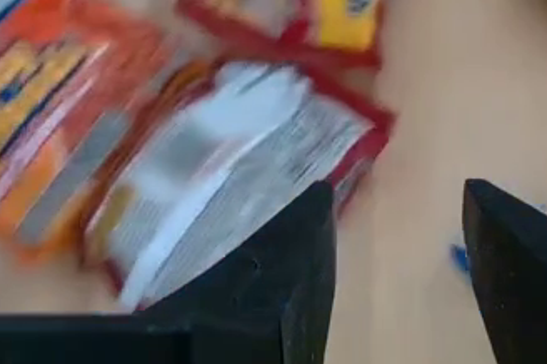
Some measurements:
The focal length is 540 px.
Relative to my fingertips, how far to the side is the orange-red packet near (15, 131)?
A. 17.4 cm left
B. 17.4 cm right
A.
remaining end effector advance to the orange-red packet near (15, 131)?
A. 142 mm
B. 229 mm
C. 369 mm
A.
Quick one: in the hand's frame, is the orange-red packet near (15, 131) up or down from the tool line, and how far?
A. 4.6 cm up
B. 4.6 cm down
B.
